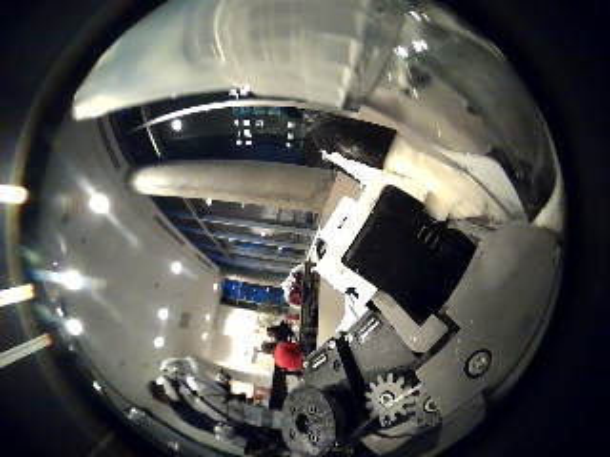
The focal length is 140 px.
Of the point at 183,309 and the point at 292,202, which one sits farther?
the point at 183,309

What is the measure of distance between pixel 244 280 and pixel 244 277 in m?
0.185

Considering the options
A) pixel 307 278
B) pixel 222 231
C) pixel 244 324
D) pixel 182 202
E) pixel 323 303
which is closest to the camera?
pixel 323 303

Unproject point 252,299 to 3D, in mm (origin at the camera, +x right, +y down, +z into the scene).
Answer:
(-2429, 3589, 6220)

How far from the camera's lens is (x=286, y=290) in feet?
5.835

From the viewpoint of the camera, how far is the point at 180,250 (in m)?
3.794

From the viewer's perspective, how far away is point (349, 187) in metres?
0.512

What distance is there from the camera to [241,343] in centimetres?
466.9

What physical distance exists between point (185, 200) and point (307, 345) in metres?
3.783

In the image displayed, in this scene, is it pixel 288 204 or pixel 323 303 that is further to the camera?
pixel 288 204

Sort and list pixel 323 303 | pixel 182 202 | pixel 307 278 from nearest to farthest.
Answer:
pixel 323 303, pixel 307 278, pixel 182 202

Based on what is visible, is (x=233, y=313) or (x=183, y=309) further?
(x=233, y=313)

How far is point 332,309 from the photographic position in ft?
1.634

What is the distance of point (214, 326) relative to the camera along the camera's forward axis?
4.982 m

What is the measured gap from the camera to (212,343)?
14.477 ft

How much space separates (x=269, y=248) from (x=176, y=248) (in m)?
3.258

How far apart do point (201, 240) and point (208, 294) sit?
243.0cm

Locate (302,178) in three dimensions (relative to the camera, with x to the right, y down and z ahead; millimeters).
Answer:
(-14, -568, 1686)

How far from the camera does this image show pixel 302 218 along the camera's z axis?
416.3 centimetres

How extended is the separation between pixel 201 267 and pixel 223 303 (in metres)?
2.313

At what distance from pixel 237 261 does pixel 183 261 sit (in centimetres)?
214.3

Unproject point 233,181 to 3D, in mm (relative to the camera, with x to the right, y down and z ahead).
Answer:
(-863, -537, 1639)

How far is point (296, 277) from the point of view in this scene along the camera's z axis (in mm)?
1869
